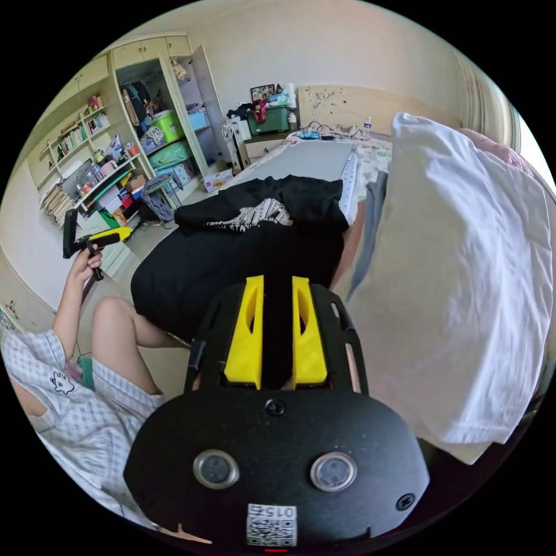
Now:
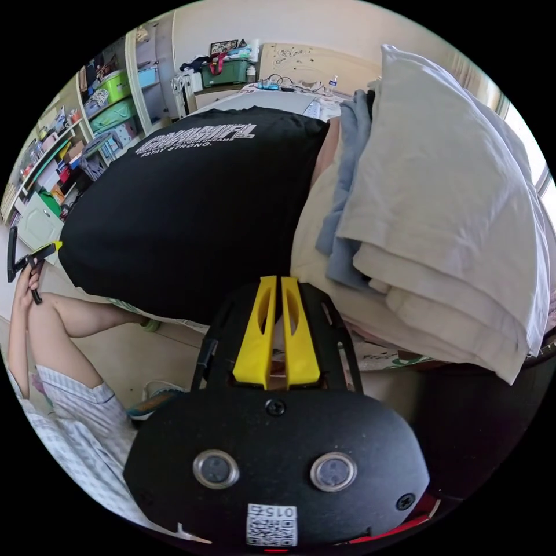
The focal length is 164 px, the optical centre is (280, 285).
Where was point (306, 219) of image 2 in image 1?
hidden
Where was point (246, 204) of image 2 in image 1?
[285, 296]
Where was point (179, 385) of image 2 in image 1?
hidden
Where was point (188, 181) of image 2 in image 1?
[243, 267]
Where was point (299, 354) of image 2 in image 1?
moved
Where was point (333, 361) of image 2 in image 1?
on the gripper
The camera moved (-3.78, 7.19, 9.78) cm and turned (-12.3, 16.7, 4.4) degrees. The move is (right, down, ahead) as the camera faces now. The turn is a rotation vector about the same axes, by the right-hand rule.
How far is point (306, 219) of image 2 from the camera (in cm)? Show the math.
Match in image 1: hidden, so can't triangulate
Depth by eye ≈ 17.8 cm
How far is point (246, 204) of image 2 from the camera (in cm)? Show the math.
Match in image 1: (285, 296)
Lens distortion: too large to triangulate
Depth by eye ≈ 22.2 cm
